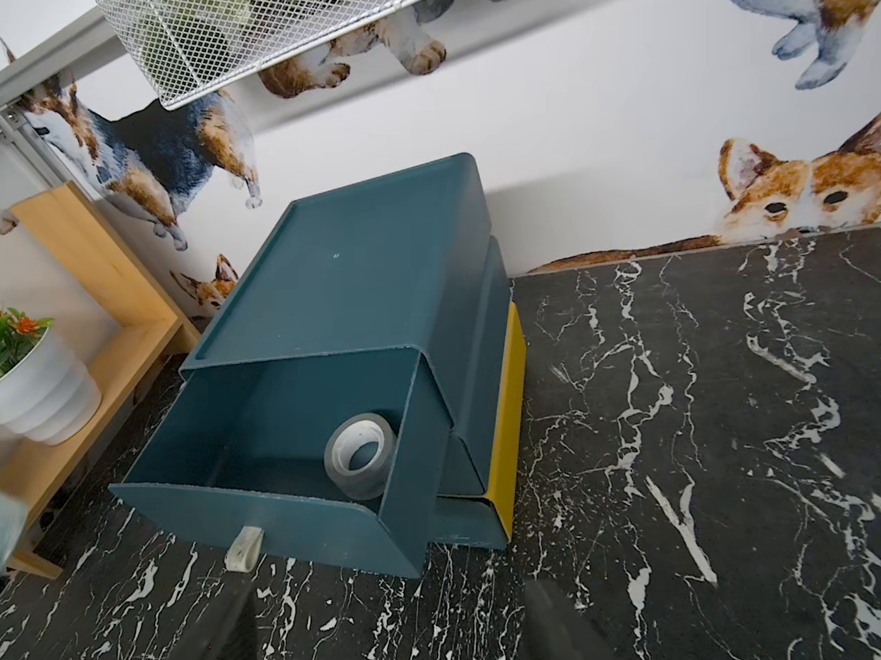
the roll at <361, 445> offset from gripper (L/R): Left by 2.2cm.
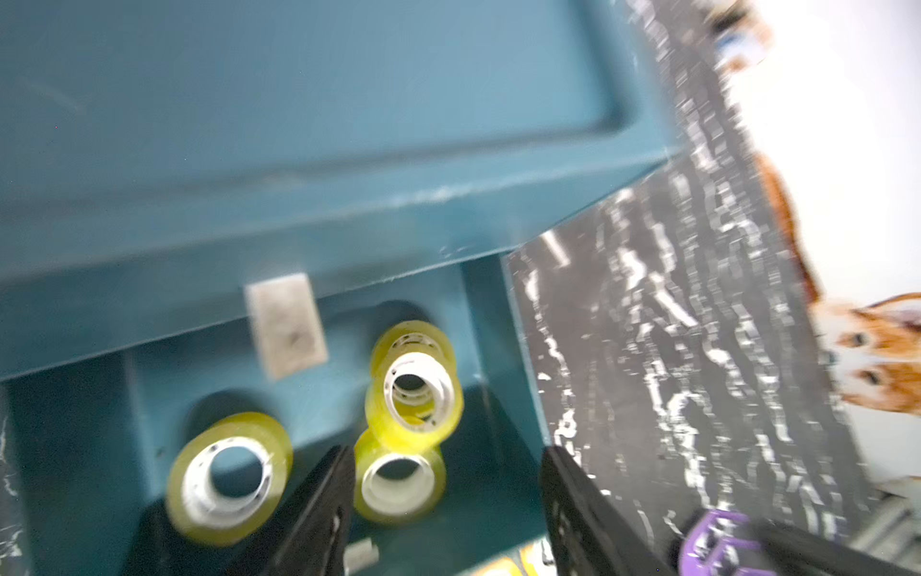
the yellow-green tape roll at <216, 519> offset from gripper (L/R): Left by 10.6cm.
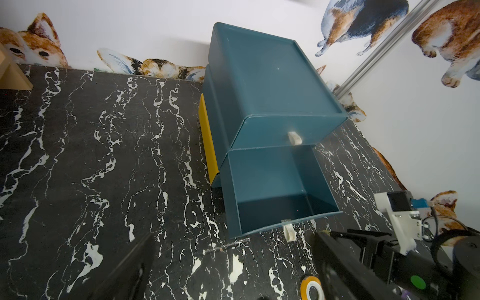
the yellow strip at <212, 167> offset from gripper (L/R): Left by 4.7cm.
